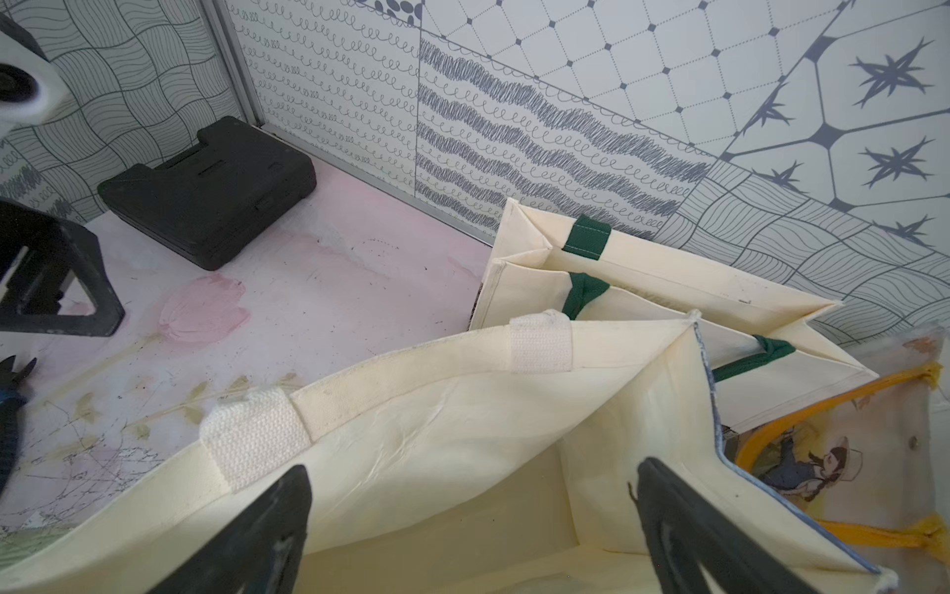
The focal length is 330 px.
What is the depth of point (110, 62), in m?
0.49
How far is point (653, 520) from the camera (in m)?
0.09
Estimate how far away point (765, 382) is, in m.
0.32
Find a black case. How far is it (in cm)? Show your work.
Position in the image: (206, 189)
Opposite edges: (149, 235), (270, 135)
Apparent size = √((270 - 149)² + (235 - 135)²) = 157 px
True size ≈ 23.1 cm
Distance from the camera = focal length × true size / apparent size = 330 × 23.1 / 157 = 48.6 cm
